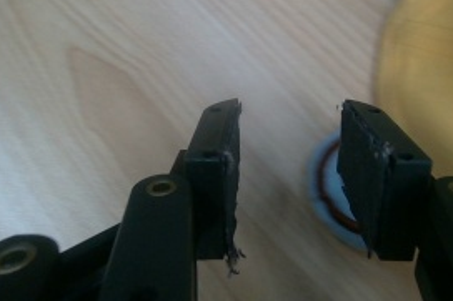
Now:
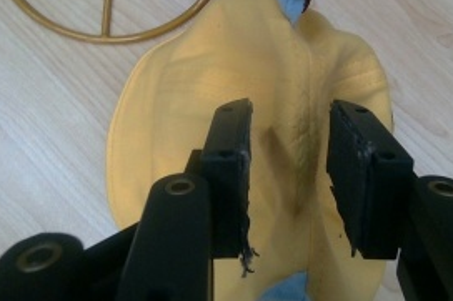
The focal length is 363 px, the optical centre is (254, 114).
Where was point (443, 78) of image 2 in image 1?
out of view
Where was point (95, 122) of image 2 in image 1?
[277, 84]
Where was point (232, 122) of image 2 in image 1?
on the gripper
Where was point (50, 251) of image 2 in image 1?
on the gripper
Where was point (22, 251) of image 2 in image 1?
on the gripper
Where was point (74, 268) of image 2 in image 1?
on the gripper
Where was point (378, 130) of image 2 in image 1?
on the gripper
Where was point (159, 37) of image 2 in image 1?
out of view
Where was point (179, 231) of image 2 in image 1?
on the gripper
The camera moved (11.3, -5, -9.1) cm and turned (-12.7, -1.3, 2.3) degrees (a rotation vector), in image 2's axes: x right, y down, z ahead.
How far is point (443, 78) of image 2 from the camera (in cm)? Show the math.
In image 1: out of view, so can't triangulate
Depth ≈ 27.0 cm
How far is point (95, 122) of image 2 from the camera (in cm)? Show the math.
In image 1: (277, 84)
Lens distortion: small
Without the rotation = (277, 84) rotated by (12.7, 1.3, -2.3) degrees = (284, -1)
Disparity in x = 284 - 95 = 189 px
Pixels from centre = 284 - 254 = 30 px
Depth = (focal length · move right - pixels from centre · move ahead) / disparity = (363 · 11.3 - 30 · (-9.1)) / 189 = (4101.9 - (-273)) / 189 = 4374.9 / 189 = 23.1 cm
